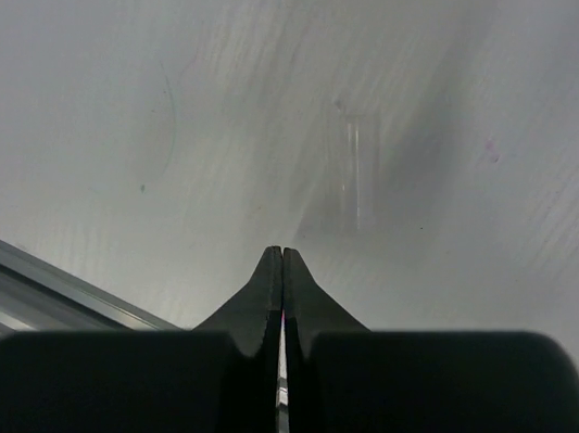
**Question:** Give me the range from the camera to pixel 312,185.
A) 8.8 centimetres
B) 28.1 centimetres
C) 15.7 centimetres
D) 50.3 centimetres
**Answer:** C

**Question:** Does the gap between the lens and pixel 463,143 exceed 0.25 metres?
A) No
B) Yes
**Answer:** A

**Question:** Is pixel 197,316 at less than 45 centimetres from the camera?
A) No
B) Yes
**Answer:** B

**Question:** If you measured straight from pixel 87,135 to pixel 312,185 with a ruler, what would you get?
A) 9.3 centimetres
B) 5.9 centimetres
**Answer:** A

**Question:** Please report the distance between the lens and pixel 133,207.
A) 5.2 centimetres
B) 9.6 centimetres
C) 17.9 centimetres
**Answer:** C

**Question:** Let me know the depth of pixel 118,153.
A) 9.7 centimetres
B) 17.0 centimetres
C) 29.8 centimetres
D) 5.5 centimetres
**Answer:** B

